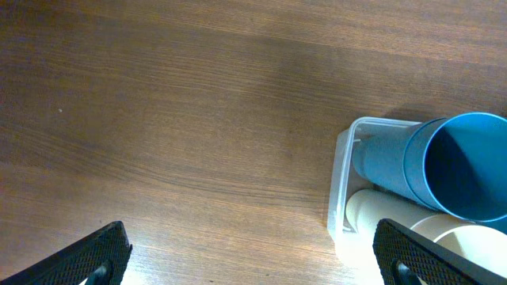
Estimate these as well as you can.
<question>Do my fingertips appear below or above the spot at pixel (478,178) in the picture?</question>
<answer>below</answer>
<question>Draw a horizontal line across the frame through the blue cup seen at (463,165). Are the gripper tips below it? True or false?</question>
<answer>true</answer>
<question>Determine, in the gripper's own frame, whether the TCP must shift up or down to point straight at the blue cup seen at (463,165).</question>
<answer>down</answer>
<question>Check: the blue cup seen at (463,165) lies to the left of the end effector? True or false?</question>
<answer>false</answer>
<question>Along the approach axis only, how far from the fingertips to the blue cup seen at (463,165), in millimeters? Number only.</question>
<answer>142</answer>
